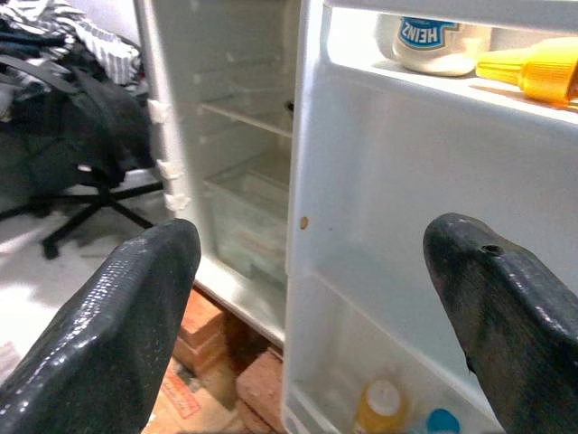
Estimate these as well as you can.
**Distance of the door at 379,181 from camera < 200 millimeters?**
No.

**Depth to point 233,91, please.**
~77.8 centimeters.

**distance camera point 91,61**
~111.6 centimeters.

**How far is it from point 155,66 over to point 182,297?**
~65.6 centimeters.

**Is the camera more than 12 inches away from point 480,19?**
No.

